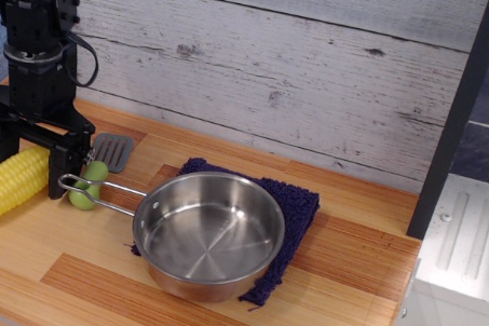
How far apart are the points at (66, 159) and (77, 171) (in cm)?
3.6
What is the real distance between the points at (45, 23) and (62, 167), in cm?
10.3
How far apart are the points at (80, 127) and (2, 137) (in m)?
0.082
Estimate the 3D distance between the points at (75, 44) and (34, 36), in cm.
4.3
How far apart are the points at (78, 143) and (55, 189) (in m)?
0.044
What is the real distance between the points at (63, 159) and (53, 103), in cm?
4.1
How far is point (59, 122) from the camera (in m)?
0.460
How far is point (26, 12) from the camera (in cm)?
41.7
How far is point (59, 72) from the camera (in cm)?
46.1
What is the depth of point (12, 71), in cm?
45.1
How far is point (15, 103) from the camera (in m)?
0.466
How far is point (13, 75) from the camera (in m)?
0.452
